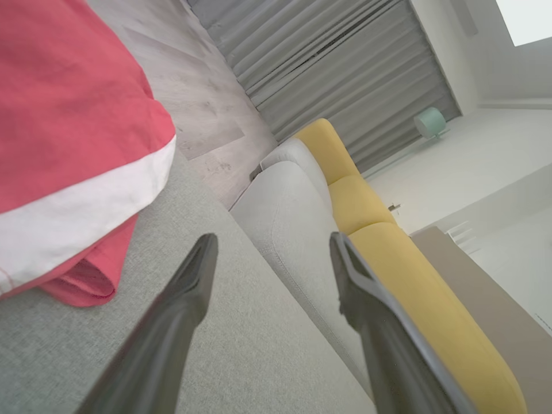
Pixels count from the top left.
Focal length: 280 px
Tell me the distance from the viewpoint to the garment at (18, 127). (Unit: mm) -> 141 millimetres
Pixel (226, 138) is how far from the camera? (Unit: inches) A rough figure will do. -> 73 inches
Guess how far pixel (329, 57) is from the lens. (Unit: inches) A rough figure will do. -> 129 inches
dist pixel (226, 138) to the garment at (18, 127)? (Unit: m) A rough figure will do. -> 1.76 metres
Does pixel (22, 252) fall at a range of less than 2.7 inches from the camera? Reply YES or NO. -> NO
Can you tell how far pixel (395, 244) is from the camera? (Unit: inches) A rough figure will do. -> 56 inches
